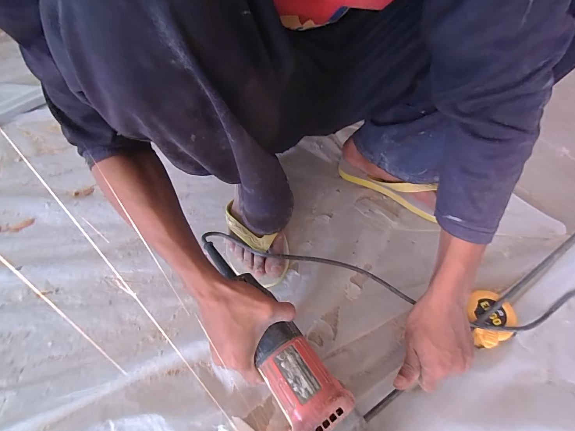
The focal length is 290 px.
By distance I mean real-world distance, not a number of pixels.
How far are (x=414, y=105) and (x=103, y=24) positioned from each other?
362mm

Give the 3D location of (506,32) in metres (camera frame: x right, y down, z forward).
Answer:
(0.161, -0.135, 0.215)

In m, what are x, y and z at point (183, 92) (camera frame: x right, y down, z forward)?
(-0.059, -0.070, 0.165)

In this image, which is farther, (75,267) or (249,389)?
(75,267)

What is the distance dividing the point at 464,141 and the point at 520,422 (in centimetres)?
34.0

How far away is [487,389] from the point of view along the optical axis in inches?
14.60

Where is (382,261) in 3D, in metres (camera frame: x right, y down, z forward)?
(0.152, 0.074, 0.470)

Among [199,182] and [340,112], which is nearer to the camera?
[340,112]

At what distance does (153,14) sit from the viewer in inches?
5.28

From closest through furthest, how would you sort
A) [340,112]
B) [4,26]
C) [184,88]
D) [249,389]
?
1. [184,88]
2. [4,26]
3. [249,389]
4. [340,112]

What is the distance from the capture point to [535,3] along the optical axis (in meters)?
0.204

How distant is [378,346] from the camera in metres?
0.405

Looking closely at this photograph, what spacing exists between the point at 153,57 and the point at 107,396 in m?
0.427

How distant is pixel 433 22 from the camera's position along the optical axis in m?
0.226

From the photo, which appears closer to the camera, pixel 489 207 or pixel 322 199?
pixel 489 207

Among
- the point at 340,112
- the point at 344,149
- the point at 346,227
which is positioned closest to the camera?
the point at 340,112

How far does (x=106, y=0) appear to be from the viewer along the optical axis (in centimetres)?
12.9

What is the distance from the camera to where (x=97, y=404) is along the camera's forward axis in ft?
1.233

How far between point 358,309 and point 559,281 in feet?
0.998

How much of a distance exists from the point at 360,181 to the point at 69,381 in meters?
0.530

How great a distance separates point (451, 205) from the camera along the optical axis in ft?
1.009

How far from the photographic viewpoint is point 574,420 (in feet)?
1.137

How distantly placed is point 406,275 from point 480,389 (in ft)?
0.541
